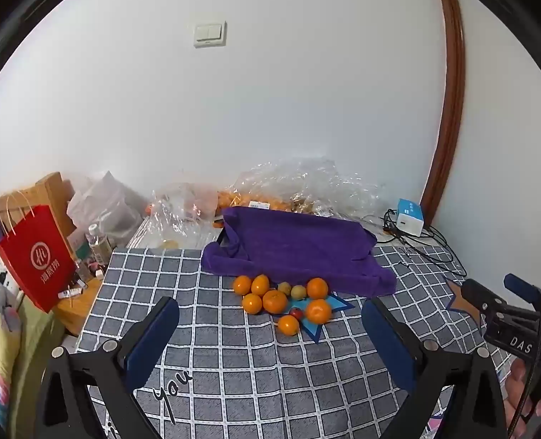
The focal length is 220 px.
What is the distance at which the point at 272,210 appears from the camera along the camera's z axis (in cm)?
55.9

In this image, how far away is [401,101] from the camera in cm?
54.9

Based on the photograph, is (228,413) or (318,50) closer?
(228,413)

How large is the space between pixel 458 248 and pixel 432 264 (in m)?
0.22

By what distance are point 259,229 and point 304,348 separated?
1.018ft

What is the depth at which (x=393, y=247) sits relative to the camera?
50.8cm

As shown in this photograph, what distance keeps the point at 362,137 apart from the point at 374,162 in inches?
3.75

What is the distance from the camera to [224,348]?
0.904 feet

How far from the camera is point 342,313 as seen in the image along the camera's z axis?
0.34m

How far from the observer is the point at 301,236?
525mm

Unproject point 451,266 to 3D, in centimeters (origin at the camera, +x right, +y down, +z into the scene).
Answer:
(52.2, 12.4, 46.4)

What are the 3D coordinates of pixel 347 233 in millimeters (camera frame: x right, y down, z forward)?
(196, 34, 534)

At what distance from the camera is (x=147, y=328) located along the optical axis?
0.07m

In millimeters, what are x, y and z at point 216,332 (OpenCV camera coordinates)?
(-83, 171, 298)

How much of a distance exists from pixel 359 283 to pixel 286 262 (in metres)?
0.15

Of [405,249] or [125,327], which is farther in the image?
[405,249]

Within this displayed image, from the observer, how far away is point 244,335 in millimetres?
300

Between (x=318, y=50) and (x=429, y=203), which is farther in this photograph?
(x=429, y=203)

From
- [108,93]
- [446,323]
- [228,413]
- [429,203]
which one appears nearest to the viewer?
[228,413]

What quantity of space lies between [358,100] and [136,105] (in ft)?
2.22

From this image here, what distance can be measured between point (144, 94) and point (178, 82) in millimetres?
119

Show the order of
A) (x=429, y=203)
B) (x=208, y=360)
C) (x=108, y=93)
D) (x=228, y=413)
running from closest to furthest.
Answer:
1. (x=228, y=413)
2. (x=208, y=360)
3. (x=108, y=93)
4. (x=429, y=203)

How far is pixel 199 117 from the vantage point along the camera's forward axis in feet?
1.86
